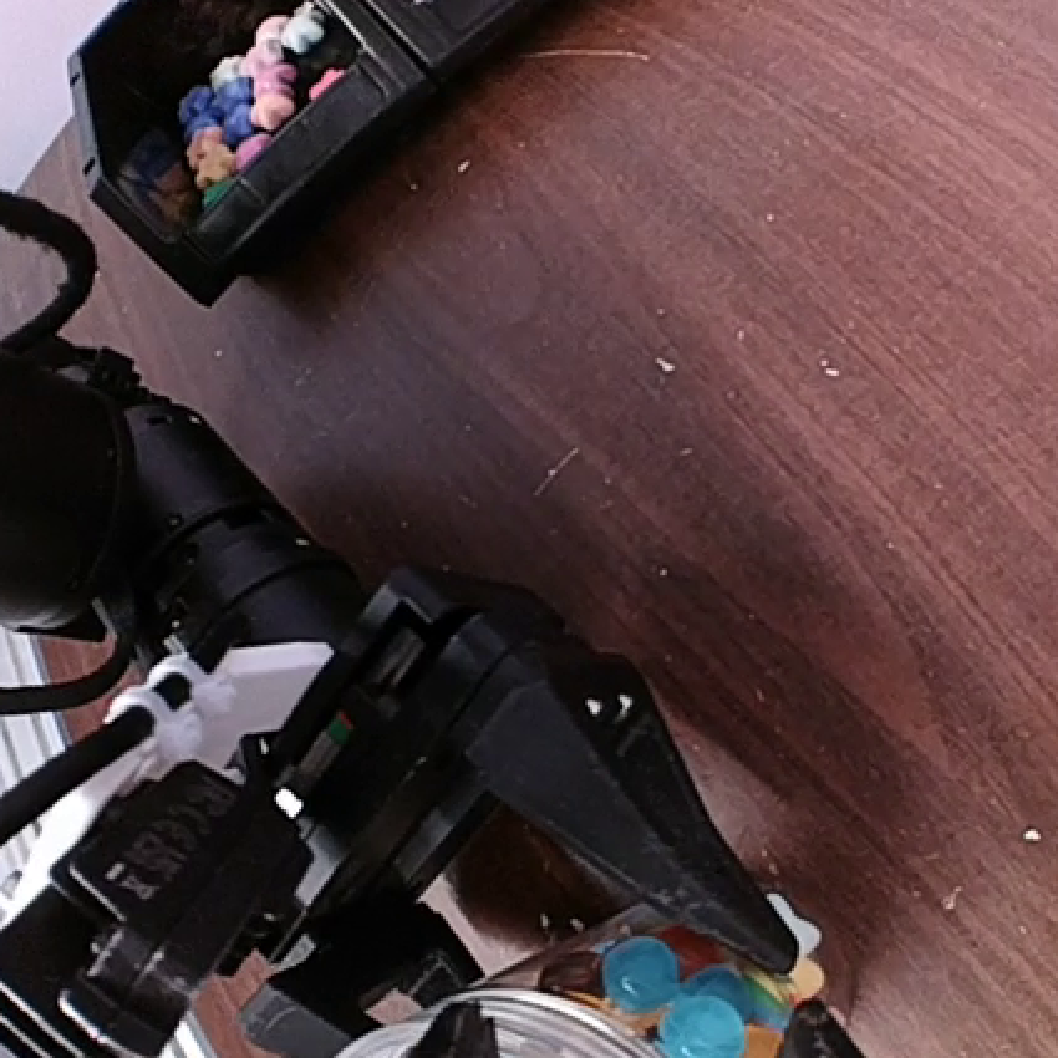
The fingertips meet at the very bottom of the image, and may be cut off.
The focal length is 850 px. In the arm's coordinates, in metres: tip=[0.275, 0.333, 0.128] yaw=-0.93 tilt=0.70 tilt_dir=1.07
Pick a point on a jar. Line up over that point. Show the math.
Jar: pixel (690, 1054)
Spot straight below the gripper: (746, 942)
Gap right in the picture ≈ -0.005 m
Gap up in the picture ≈ -0.017 m
Picture right, in the arm's axes = (cos(yaw), sin(yaw)) = (cos(-0.93), sin(-0.93)) = (0.598, -0.802)
Picture up, in the arm's axes = (-sin(yaw), cos(yaw)) = (0.802, 0.598)
Move = gap right * picture right + gap up * picture up = -0.005 * (0.598, -0.802) + (-0.017) * (0.802, 0.598) = (-0.017, -0.006) m
Target = tip + move = (0.275, 0.333) + (-0.017, -0.006) = (0.258, 0.327) m
Length of the move = sqrt((-0.017)^2 + (-0.006)^2) = 0.018 m
Lined up to begin with (within 0.02 m)? 0.018 < 0.02, so yes
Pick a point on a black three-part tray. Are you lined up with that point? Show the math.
Black three-part tray: pixel (397, 48)
Spot straight below the gripper: (746, 942)
Gap right in the picture ≈ -0.105 m
Gap up in the picture ≈ 0.272 m
Picture right, in the arm's axes = (cos(yaw), sin(yaw)) = (cos(-0.93), sin(-0.93)) = (0.598, -0.802)
Picture up, in the arm's axes = (-sin(yaw), cos(yaw)) = (0.802, 0.598)
Move = gap right * picture right + gap up * picture up = -0.105 * (0.598, -0.802) + 0.272 * (0.802, 0.598) = (0.155, 0.247) m
Target = tip + move = (0.275, 0.333) + (0.155, 0.247) = (0.430, 0.580) m
Length of the move = sqrt(0.155^2 + 0.247^2) = 0.292 m
Lined up (within 0.02 m)? 0.292 >= 0.02, so no
